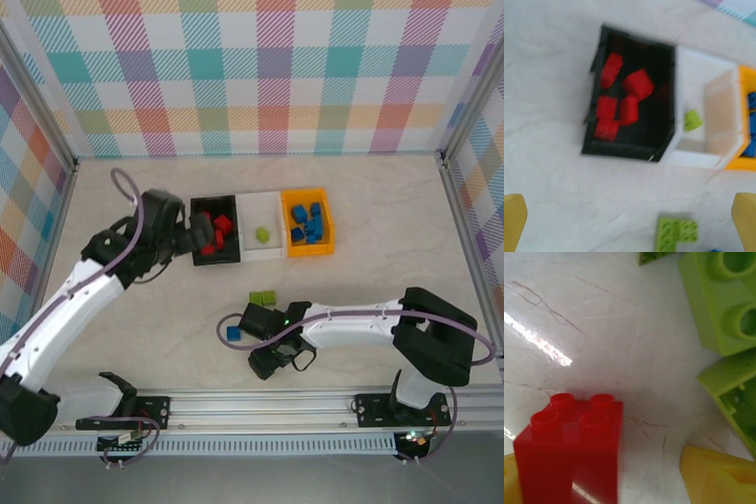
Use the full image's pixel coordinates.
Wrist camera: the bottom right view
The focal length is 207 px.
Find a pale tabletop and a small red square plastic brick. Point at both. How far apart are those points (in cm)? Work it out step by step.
Pale tabletop: pixel (524, 304), depth ≈ 7.9 cm
Small red square plastic brick: pixel (572, 456), depth ≈ 5.9 cm
Gap in the image plane ≈ 5.6 cm
Depth gap = 7.9 - 5.9 = 2.0 cm
Distance = √(gap in the image plane² + depth gap²) = √(5.6² + 2.0²) = 5.9 cm
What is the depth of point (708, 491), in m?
0.07
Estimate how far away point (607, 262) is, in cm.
7.1
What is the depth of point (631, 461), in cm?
9.5
